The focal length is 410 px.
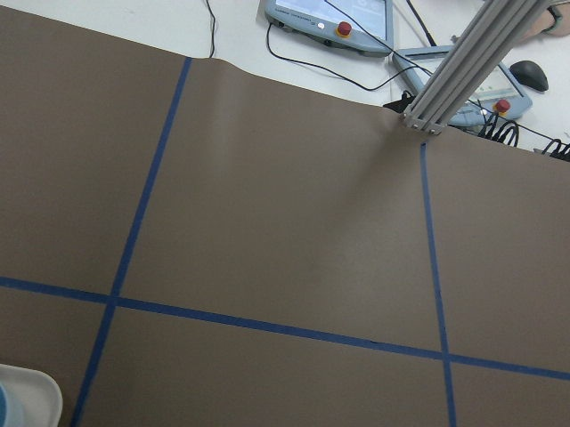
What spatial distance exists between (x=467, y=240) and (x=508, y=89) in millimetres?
544

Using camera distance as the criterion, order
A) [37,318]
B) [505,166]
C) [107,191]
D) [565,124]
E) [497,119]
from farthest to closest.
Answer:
[565,124], [497,119], [505,166], [107,191], [37,318]

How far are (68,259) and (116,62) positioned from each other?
31.1 cm

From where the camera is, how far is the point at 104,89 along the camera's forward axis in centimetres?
57.6

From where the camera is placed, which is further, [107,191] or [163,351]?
[107,191]

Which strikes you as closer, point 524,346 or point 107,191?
point 107,191

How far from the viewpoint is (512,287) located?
592mm

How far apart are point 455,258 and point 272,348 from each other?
0.986ft

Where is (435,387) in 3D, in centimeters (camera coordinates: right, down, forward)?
(17.9, 20.4, 49.1)

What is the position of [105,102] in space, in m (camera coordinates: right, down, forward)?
(-0.246, -0.155, 0.566)

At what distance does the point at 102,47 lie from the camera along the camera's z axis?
0.612 m

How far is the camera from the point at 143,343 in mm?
433

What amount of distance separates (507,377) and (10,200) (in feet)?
2.084

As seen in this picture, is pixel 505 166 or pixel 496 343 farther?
pixel 505 166

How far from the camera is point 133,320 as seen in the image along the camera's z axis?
44.1 cm

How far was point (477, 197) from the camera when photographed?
0.660m

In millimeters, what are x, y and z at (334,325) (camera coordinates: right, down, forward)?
(59, 131, 496)

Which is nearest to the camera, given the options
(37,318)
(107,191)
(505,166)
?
(37,318)

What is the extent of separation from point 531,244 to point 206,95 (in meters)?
0.549

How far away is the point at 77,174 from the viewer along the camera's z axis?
50.5 cm

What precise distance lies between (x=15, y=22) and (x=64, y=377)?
0.509m

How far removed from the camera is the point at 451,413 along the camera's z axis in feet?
1.576

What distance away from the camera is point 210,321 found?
1.514 feet
